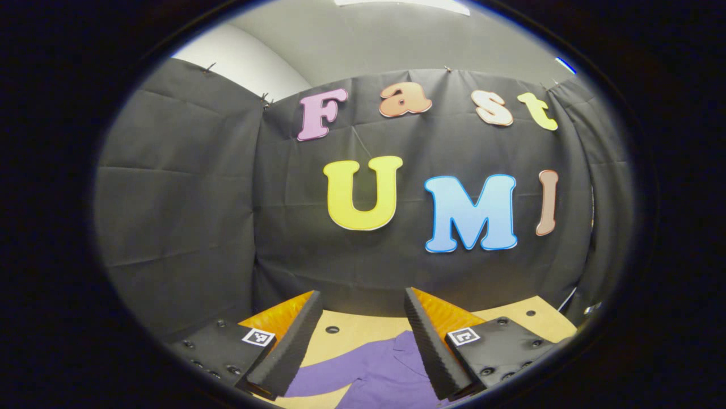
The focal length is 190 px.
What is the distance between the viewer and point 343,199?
77.2cm

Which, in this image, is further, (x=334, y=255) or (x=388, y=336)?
(x=334, y=255)

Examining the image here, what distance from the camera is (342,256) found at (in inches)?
30.00

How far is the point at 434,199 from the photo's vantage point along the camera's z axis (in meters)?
0.657

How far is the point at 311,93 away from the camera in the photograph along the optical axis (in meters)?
0.944

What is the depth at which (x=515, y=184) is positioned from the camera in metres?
0.545

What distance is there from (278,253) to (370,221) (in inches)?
22.02

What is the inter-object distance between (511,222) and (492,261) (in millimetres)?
197

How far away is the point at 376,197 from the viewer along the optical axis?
0.747 meters

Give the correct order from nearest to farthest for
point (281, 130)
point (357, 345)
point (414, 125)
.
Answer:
point (357, 345)
point (414, 125)
point (281, 130)

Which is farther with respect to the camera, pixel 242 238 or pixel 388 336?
pixel 242 238

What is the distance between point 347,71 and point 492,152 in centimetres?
226.1

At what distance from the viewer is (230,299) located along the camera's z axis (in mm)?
689

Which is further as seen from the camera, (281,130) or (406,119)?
(281,130)

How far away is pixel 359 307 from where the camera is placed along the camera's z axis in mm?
737

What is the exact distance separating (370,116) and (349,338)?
1.134 metres

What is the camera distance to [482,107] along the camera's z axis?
0.602 meters

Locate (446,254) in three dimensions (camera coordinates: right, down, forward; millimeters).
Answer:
(322, 200, 633)

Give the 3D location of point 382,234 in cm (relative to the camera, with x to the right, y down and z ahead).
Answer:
(7.3, 11.5, 71.3)

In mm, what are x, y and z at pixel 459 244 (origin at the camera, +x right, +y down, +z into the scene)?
(370, 156, 619)

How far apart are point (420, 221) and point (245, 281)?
1.046m

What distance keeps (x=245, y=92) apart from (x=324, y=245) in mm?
1356

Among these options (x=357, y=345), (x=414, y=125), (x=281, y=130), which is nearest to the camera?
(x=357, y=345)
